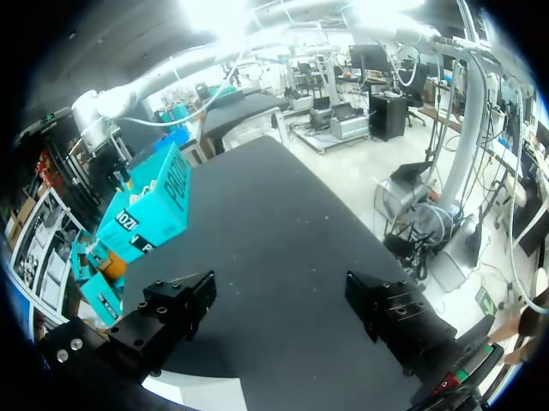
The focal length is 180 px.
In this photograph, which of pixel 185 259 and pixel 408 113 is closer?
pixel 185 259

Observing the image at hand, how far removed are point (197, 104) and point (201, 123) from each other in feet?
13.445

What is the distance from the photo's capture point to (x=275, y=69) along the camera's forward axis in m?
3.570

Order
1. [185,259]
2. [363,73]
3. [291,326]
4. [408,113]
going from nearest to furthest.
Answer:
[291,326] < [185,259] < [363,73] < [408,113]

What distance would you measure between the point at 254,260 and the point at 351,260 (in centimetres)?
18.6

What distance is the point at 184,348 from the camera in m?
0.239

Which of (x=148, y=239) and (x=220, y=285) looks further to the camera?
(x=148, y=239)

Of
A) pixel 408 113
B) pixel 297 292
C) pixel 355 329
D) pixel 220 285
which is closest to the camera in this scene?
pixel 355 329

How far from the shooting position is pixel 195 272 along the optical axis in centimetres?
36.1

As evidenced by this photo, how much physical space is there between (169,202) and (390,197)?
106.6cm

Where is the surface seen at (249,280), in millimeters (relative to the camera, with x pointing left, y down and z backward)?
(58, 131, -322)

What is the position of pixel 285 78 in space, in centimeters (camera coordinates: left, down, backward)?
(-12.2, -313.2, -343.1)

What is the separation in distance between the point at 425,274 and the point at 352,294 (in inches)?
40.40

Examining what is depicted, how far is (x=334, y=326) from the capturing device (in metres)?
0.230

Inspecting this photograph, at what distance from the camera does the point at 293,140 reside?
225.0cm

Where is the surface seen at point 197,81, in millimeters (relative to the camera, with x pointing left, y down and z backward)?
(2466, -3888, -3986)

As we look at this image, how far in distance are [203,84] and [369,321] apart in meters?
5.972

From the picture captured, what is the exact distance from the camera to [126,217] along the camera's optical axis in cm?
34.9

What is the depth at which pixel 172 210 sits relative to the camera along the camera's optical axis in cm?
41.9

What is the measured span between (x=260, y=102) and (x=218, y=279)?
5.107ft

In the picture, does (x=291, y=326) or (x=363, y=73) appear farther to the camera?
(x=363, y=73)

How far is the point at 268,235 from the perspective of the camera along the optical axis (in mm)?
384

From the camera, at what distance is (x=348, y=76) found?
5.768ft
